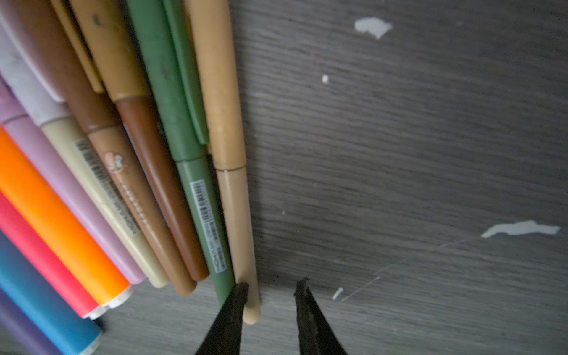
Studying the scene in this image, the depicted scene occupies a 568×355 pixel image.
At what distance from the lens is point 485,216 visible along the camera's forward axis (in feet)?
0.301

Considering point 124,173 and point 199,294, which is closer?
point 124,173

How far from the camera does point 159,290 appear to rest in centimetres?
11.1

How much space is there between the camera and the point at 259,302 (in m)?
0.111

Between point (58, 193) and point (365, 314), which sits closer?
point (58, 193)

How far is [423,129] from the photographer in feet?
0.267

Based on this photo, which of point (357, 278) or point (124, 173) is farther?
point (357, 278)

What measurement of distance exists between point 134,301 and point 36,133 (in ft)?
0.298

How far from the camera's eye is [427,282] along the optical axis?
0.339 ft

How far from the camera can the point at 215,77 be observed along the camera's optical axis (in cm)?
6.8

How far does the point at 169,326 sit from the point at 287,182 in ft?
0.359

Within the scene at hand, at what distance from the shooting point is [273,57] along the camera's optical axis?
7.5cm

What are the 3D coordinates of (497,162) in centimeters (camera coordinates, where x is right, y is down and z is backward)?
(9.5, -0.7, -8.4)

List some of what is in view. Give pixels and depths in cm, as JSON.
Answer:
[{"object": "tan cap", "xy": [219, 92], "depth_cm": 6.9}, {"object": "outermost tan pen", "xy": [237, 221], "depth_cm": 8.6}, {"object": "green cap", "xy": [160, 92], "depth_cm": 7.1}]

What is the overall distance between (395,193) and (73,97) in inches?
5.24

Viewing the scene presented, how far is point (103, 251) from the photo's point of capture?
0.311 feet

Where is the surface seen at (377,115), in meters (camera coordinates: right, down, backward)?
(0.043, -0.024, -0.080)

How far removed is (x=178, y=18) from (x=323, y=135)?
6.4 cm
